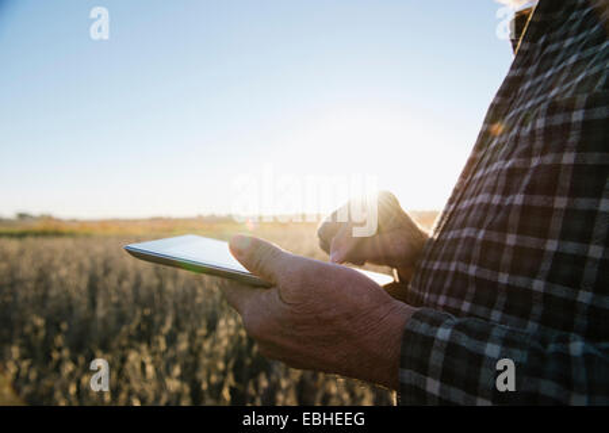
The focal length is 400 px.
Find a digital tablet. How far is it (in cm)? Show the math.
Pixel: (209, 259)
Edge pixels: (125, 248), (393, 280)
Apparent span = sqrt((393 - 125)^2 + (280 - 248)^2) = 270 px
Real span: about 22.5 cm
Distance = focal length * real span / apparent span = 400 * 22.5 / 270 = 33.3 cm
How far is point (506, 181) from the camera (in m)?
0.286
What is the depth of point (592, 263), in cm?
23.2
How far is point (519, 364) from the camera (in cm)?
20.2
